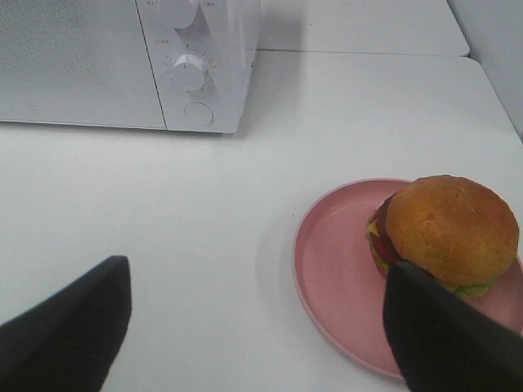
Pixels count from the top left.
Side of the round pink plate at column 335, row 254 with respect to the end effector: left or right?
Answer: The lateral correction needed for the round pink plate at column 335, row 254 is to the right.
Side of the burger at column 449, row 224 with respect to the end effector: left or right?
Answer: The lateral correction needed for the burger at column 449, row 224 is to the right.
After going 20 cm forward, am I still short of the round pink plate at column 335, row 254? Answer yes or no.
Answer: Yes.
